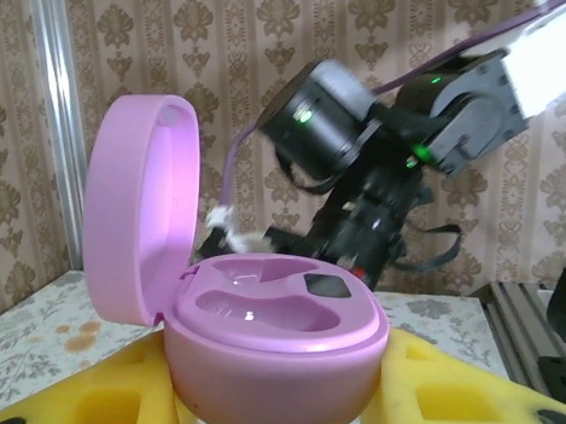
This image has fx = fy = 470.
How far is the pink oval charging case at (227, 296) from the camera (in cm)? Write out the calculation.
True size ≈ 5.7 cm
Edge pixels: (91, 155), (349, 421)
Size in the image = √((349 − 91)² + (421 − 155)²) = 371 px
Distance from the camera = focal length × true size ÷ size in the image = 470 × 5.7 ÷ 371 = 7.2 cm
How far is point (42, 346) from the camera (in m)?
0.623
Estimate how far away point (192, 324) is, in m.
0.072
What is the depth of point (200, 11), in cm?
75.5
